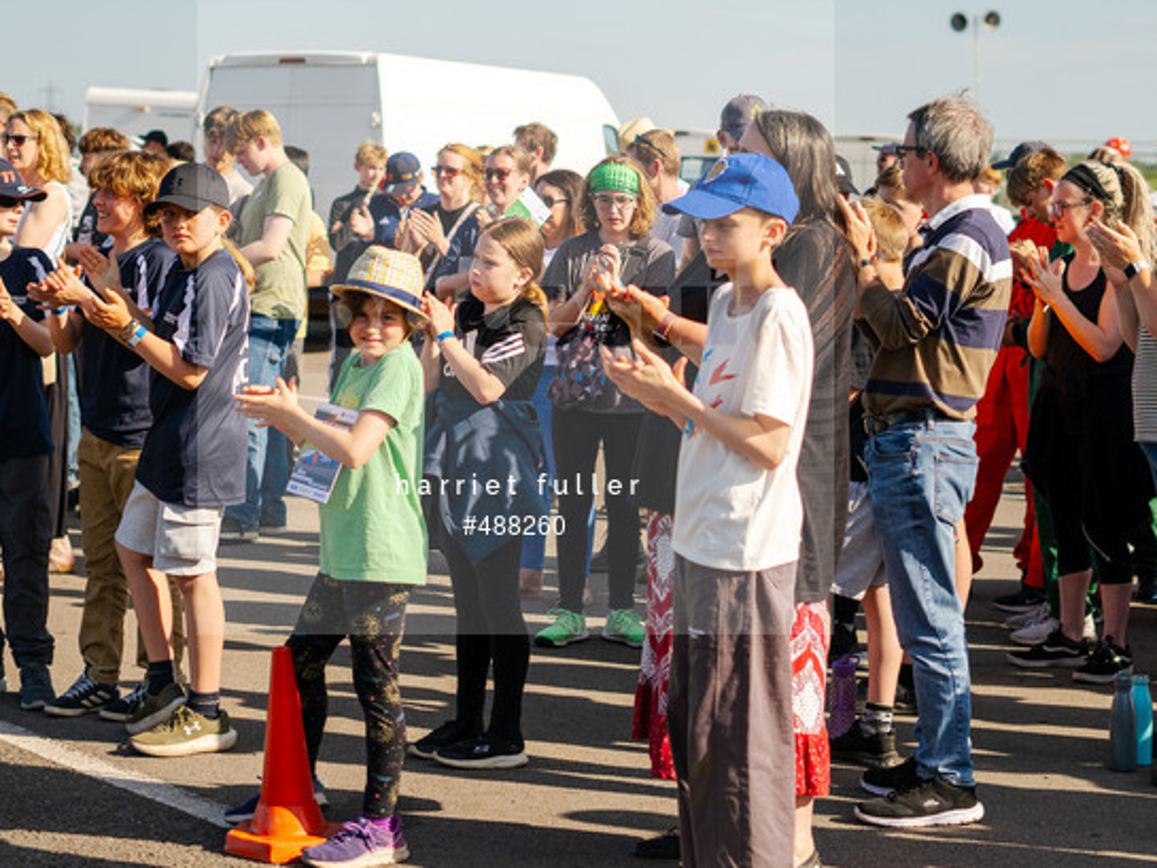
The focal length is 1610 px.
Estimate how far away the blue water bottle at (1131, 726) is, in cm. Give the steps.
Endpoints: (1130, 668), (1130, 771)
Physical size ~ 34.6 cm
Size in pixels = 771 - 668 = 103 px
Distance = focal length * physical size / size in pixels = 1610 * 34.6 / 103 = 540.8 cm
